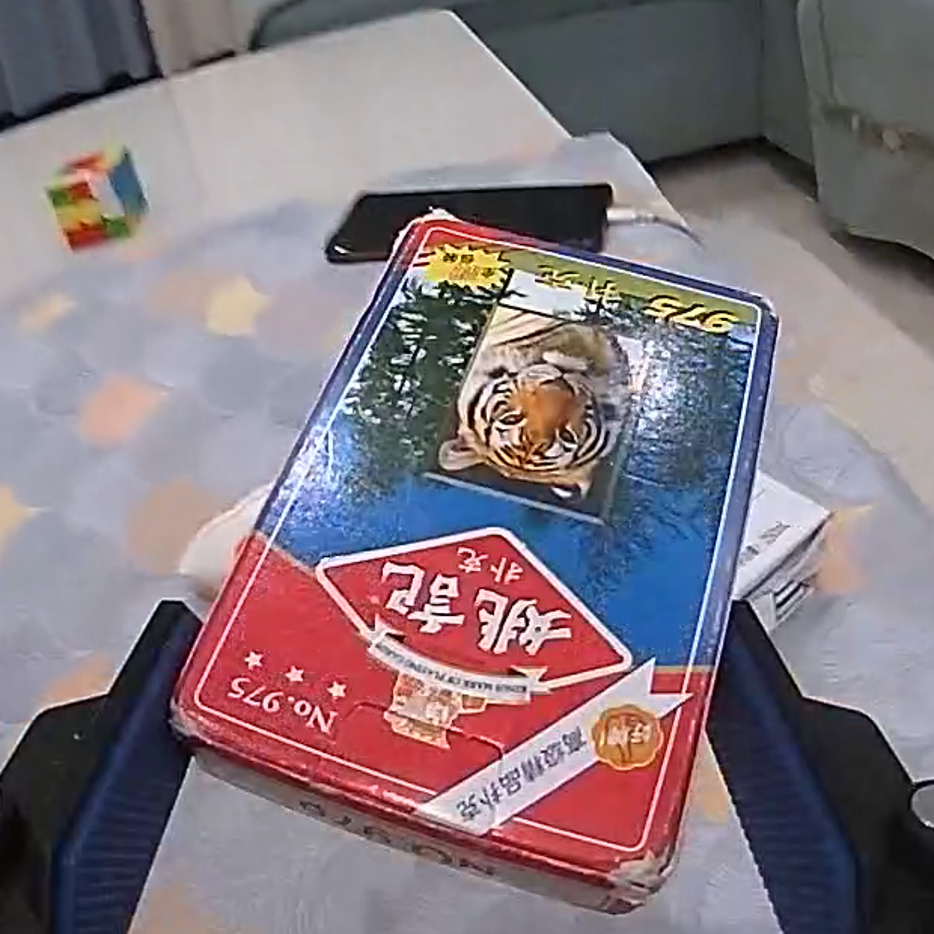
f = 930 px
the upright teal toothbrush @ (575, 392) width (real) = not in view
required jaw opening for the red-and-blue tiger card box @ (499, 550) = 5.9 cm
